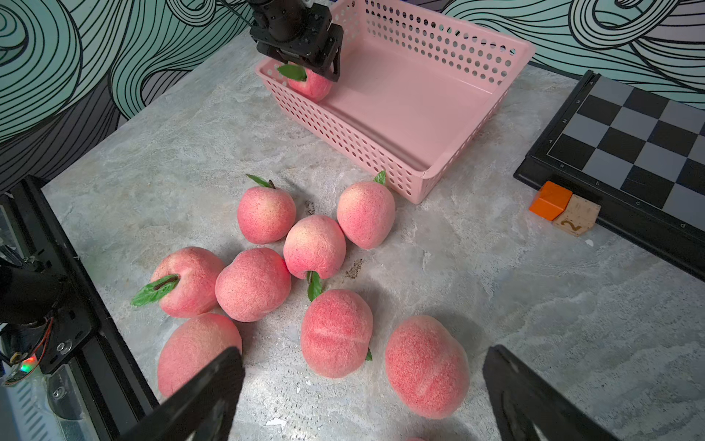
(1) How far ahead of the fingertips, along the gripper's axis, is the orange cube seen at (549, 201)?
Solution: 0.211 meters.
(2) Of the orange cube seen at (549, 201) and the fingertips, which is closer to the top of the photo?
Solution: The orange cube seen at (549, 201).
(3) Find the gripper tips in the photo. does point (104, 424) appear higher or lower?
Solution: Lower.
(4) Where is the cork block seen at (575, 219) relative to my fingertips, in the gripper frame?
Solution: 0.248 meters right / 0.040 meters down / 0.193 meters forward.
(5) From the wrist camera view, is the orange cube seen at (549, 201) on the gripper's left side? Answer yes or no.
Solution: No.
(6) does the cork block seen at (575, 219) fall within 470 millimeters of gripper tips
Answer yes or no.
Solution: Yes.
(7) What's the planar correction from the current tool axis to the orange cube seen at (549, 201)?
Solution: 0.227 meters right / 0.026 meters down.
